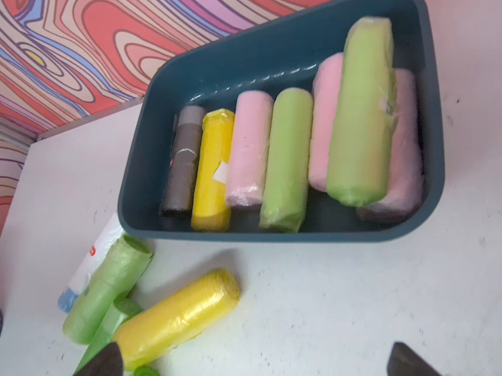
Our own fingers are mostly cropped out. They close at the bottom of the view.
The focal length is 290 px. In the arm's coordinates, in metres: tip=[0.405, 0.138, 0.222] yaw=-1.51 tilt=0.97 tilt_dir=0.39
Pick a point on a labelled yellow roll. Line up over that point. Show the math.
Labelled yellow roll: at (186, 314)
Going straight down, the gripper lands at: (352, 347)
Error right in the image ~ -0.161 m
Error up in the image ~ 0.028 m
Image right, in the arm's axes = (cos(yaw), sin(yaw)) = (cos(-1.51), sin(-1.51)) = (0.061, -0.998)
Image up, in the arm's axes = (-sin(yaw), cos(yaw)) = (0.998, 0.061)
Move = error right * image right + error up * image up = -0.161 * (0.061, -0.998) + 0.028 * (0.998, 0.061) = (0.018, 0.162) m
Goal = tip + move = (0.405, 0.138) + (0.018, 0.162) = (0.423, 0.300) m
Distance to move = sqrt(0.018**2 + 0.162**2) = 0.163 m
Already lined up (within 0.02 m)? 0.163 >= 0.02, so no
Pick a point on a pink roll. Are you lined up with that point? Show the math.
Pink roll: at (255, 103)
Going straight down, the gripper lands at: (352, 347)
Error right in the image ~ -0.071 m
Error up in the image ~ 0.245 m
Image right, in the arm's axes = (cos(yaw), sin(yaw)) = (cos(-1.51), sin(-1.51)) = (0.061, -0.998)
Image up, in the arm's axes = (-sin(yaw), cos(yaw)) = (0.998, 0.061)
Move = error right * image right + error up * image up = -0.071 * (0.061, -0.998) + 0.245 * (0.998, 0.061) = (0.240, 0.086) m
Goal = tip + move = (0.405, 0.138) + (0.240, 0.086) = (0.645, 0.224) m
Distance to move = sqrt(0.240**2 + 0.086**2) = 0.255 m
Lined up (within 0.02 m)? 0.255 >= 0.02, so no
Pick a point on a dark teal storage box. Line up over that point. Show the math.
Dark teal storage box: at (269, 58)
Going straight down, the gripper lands at: (352, 347)
Error right in the image ~ -0.057 m
Error up in the image ~ 0.320 m
Image right, in the arm's axes = (cos(yaw), sin(yaw)) = (cos(-1.51), sin(-1.51)) = (0.061, -0.998)
Image up, in the arm's axes = (-sin(yaw), cos(yaw)) = (0.998, 0.061)
Move = error right * image right + error up * image up = -0.057 * (0.061, -0.998) + 0.320 * (0.998, 0.061) = (0.316, 0.076) m
Goal = tip + move = (0.405, 0.138) + (0.316, 0.076) = (0.721, 0.214) m
Distance to move = sqrt(0.316**2 + 0.076**2) = 0.325 m
Already lined up (within 0.02 m)? 0.325 >= 0.02, so no
